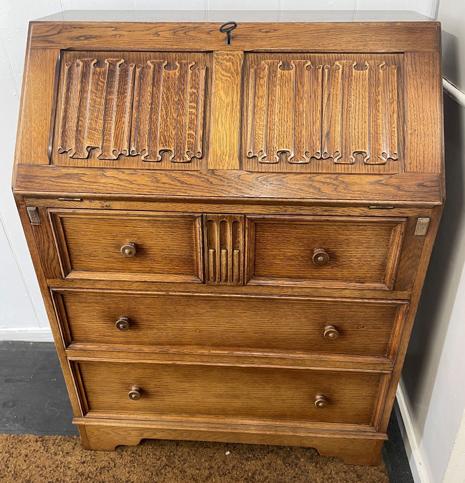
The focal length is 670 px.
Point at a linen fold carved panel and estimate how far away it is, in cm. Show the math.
Position in the image: (323, 112)
Edge pixels: (247, 110), (398, 112)
Span in the image = √((398 − 247)² + (112 − 110)²) = 151 px
True span ≈ 27.8 cm
Distance from the camera = focal length × true span ÷ span in the image = 670 × 27.8 ÷ 151 = 123.4 cm
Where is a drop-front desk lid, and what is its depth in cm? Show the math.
Position in the image: (233, 106)
Edge pixels: (22, 103), (441, 109)
Span in the image = √((441 − 22)² + (109 − 103)²) = 419 px
True span ≈ 77.4 cm
Distance from the camera = focal length × true span ÷ span in the image = 670 × 77.4 ÷ 419 = 123.8 cm
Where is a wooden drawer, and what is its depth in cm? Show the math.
Position in the image: (230, 323)
Edge pixels: (59, 316), (399, 328)
Span in the image = √((399 − 59)² + (328 − 316)²) = 340 px
True span ≈ 69.4 cm
Distance from the camera = focal length × true span ÷ span in the image = 670 × 69.4 ÷ 340 = 136.8 cm
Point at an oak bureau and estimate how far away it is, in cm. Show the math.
Position in the image: (232, 217)
Edge pixels: (219, 11), (249, 440)
Span in the image = √((249 − 219)² + (440 − 11)²) = 430 px
True span ≈ 80.5 cm
Distance from the camera = focal length × true span ÷ span in the image = 670 × 80.5 ÷ 430 = 125.4 cm
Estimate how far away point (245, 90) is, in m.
1.24
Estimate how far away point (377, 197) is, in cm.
119.4
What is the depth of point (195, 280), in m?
1.31
